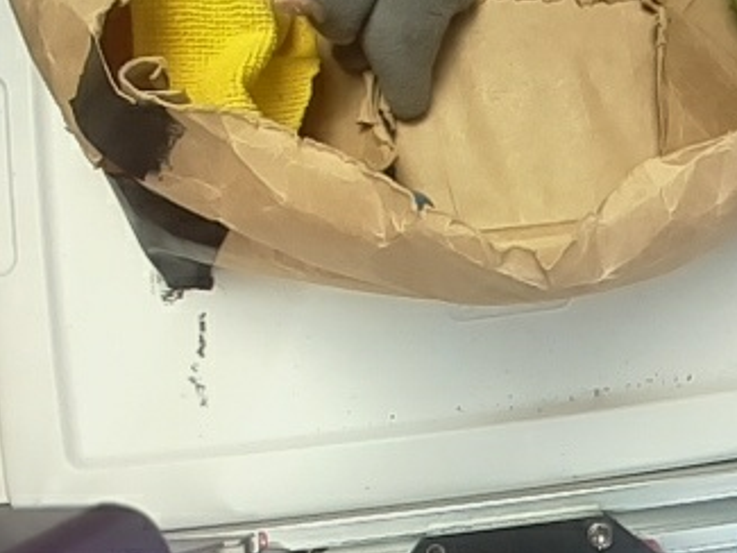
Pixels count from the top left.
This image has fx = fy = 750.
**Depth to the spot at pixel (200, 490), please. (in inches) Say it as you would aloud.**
eleven inches

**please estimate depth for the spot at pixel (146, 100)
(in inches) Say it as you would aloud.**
seven inches

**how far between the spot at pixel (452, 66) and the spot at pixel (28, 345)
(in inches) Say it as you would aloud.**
eight inches

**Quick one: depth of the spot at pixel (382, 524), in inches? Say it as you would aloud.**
eleven inches

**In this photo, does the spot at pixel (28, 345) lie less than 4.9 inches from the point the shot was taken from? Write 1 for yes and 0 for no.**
0

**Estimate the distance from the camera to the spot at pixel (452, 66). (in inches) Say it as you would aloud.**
twelve inches

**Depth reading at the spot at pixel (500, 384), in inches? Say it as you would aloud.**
eleven inches

